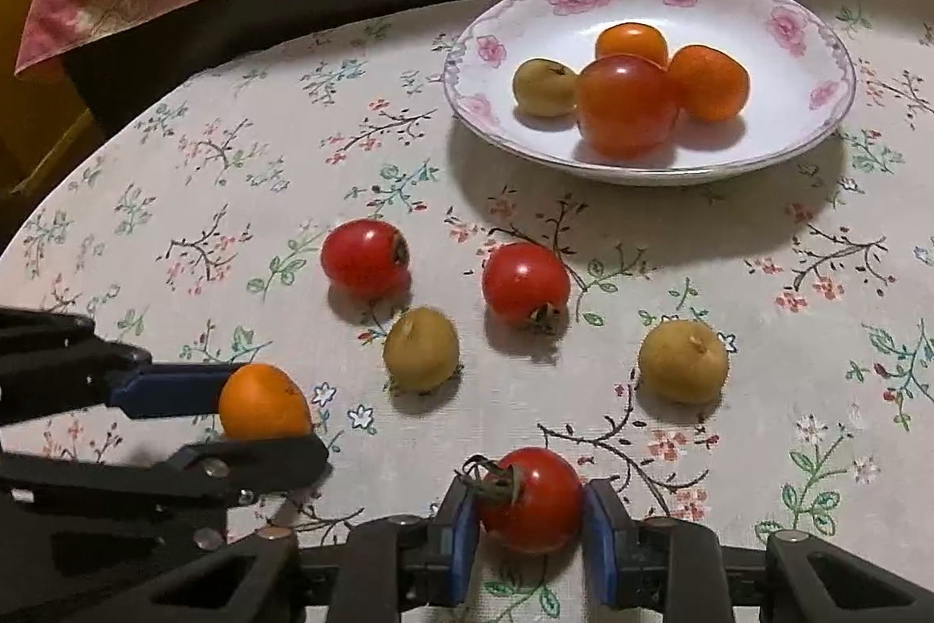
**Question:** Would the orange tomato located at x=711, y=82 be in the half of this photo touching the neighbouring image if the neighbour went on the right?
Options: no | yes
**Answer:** yes

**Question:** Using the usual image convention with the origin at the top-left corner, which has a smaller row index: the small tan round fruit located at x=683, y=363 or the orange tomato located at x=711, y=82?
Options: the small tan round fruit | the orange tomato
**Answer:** the orange tomato

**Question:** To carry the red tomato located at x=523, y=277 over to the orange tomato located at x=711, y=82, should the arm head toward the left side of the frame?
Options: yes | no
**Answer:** no

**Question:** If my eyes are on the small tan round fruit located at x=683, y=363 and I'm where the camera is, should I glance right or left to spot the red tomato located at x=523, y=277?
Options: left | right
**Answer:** left

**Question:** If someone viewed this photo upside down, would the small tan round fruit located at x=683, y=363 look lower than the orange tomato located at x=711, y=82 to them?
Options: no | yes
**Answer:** no

